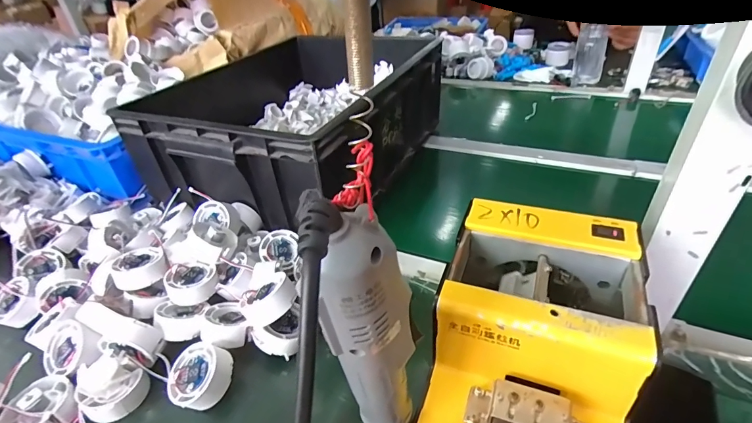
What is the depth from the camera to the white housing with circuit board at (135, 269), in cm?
45.0
